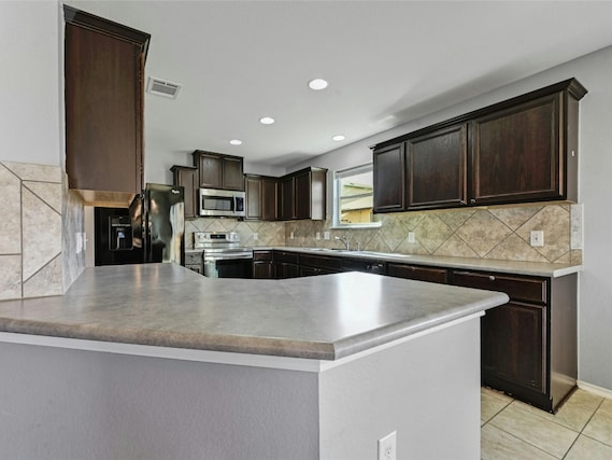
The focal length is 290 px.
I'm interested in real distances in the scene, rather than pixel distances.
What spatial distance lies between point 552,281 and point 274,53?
235 cm

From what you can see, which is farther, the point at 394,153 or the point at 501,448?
the point at 394,153

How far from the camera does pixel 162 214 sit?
12.2 feet

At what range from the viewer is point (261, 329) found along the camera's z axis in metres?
0.70

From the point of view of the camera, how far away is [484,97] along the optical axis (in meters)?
2.75

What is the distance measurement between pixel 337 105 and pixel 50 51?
2327 mm

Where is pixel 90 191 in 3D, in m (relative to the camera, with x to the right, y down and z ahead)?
(-1.08, -0.20, 1.41)

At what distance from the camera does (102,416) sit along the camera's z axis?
2.63 feet

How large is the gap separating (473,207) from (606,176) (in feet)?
2.60

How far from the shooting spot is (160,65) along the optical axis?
2111 mm

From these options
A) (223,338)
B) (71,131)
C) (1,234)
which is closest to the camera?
(223,338)

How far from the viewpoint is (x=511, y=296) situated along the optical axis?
80.3 inches

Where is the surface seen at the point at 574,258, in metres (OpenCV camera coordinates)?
(1.94, 0.20, 2.22)

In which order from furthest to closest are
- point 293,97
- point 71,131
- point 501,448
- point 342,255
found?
point 342,255 > point 293,97 > point 501,448 > point 71,131

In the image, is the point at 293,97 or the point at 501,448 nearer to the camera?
the point at 501,448

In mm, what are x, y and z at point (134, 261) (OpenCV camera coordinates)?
(-2129, 386, 3510)

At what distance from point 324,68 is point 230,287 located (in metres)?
1.88

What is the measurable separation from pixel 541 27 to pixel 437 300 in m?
1.99

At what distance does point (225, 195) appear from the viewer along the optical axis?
4.54 meters

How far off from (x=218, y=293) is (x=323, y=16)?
1.66 meters

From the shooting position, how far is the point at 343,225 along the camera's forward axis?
4.41 m

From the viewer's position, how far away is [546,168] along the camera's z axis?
2.09 metres

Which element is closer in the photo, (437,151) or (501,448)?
(501,448)
